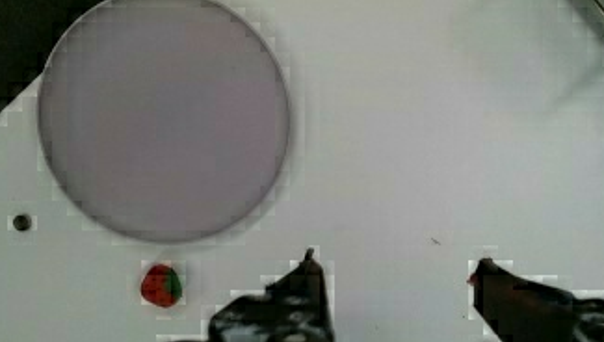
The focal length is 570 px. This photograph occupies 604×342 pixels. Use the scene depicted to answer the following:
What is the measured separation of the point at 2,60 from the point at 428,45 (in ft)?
3.754

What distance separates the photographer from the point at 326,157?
21.47 inches

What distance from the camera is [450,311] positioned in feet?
1.809

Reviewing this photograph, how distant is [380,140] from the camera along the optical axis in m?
0.549

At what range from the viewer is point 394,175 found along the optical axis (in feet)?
1.802

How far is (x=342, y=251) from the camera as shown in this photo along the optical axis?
1.794ft

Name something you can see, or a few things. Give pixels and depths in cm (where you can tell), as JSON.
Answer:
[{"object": "grey-lilac plate", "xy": [164, 112]}, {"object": "strawberry", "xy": [162, 285], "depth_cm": 54.0}]

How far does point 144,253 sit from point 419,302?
0.880ft

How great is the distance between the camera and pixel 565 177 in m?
0.558

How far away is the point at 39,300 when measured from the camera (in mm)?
545

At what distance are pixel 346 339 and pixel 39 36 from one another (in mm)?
1133

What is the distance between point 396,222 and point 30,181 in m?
0.352

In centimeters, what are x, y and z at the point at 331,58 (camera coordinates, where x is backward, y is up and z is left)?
(-54.7, 10.7, -2.8)

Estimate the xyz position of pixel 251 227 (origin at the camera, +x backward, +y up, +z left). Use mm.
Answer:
(-544, -54, 48)

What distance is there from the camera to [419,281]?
55.1cm

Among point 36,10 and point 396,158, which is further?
point 36,10

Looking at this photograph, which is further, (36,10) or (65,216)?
(36,10)
